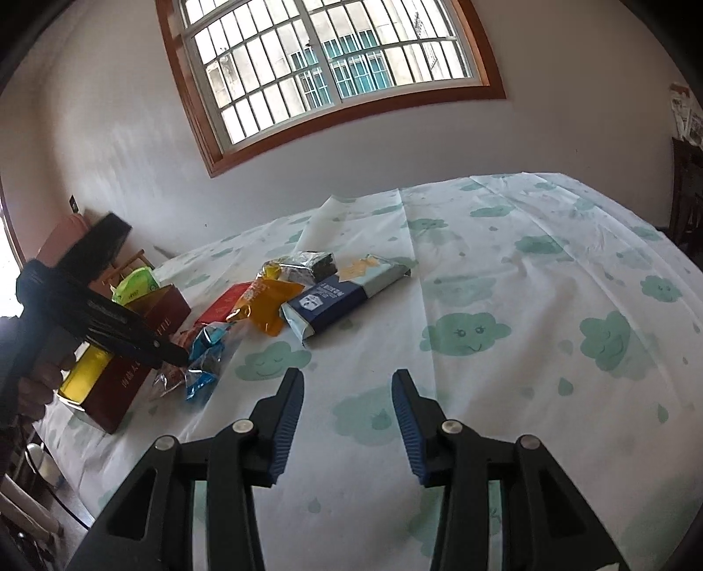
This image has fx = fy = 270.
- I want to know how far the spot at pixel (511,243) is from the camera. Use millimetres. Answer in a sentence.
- In this image, the depth of the spot at pixel (511,243) is roughly 257mm.
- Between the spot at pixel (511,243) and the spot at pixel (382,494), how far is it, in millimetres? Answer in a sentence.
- Measured in 3D, the distance from the spot at pixel (382,494) to the spot at pixel (511,243) is 276mm.
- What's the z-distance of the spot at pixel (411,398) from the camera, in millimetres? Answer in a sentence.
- In camera coordinates, the spot at pixel (411,398) has a depth of 97mm.
